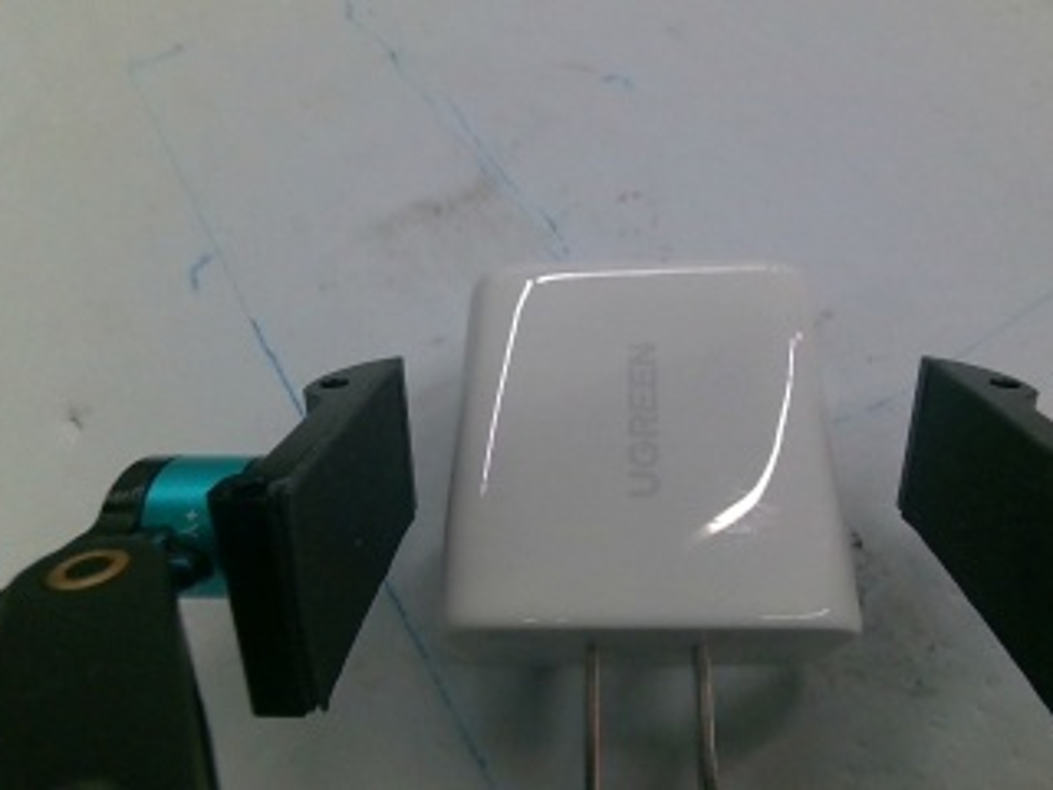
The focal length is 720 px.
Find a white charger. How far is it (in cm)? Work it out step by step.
Position in the image: (646, 534)
Opposite edges: (450, 529), (838, 518)
Apparent size = √((838 − 450)² + (529 − 518)²) = 388 px
Real size ≈ 4.6 cm
Depth = focal length × real size ÷ apparent size = 720 × 4.6 ÷ 388 = 8.5 cm
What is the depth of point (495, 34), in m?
0.17
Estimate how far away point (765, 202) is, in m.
0.14
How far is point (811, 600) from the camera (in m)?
0.08
